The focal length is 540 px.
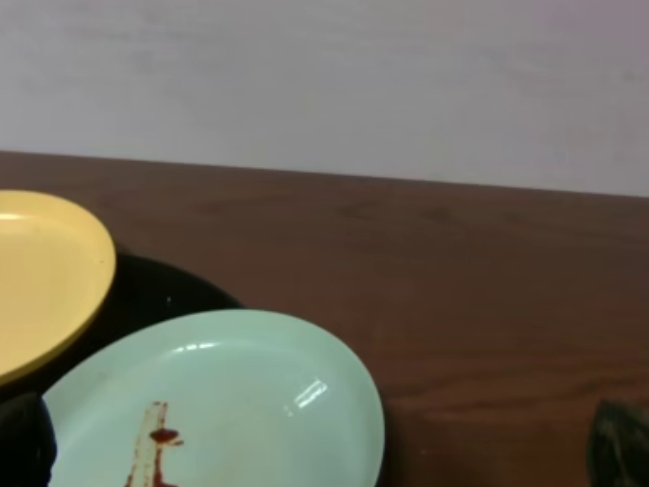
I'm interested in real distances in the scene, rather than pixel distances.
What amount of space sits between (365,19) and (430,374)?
1.157 ft

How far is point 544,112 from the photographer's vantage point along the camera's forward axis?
1.898 feet

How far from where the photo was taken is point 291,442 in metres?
0.268

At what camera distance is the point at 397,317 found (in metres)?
0.404

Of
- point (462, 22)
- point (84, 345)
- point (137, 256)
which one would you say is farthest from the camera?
point (462, 22)

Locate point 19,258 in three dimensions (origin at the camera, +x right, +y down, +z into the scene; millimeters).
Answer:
(-221, 11, 387)

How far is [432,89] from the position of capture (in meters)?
0.566

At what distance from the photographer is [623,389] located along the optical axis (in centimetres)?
35.3

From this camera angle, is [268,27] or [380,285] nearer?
[380,285]

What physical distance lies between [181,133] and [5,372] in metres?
0.353

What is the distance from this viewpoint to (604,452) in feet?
0.301

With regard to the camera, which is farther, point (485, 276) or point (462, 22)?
point (462, 22)

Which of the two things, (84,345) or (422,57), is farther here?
(422,57)

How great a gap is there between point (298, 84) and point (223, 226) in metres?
0.174

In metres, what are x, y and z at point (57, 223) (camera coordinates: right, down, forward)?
(-0.202, -0.015, 0.406)

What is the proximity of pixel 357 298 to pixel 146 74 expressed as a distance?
1.093ft

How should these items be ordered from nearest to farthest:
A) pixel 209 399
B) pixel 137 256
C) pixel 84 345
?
pixel 209 399 → pixel 84 345 → pixel 137 256

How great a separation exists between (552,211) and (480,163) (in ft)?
0.304

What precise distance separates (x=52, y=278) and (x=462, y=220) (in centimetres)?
37.3

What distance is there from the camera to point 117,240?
468mm

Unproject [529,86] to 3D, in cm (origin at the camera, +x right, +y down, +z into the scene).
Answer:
(21.1, -16.2, 56.4)

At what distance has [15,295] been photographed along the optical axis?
0.362 metres

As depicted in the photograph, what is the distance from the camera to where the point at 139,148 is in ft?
1.971
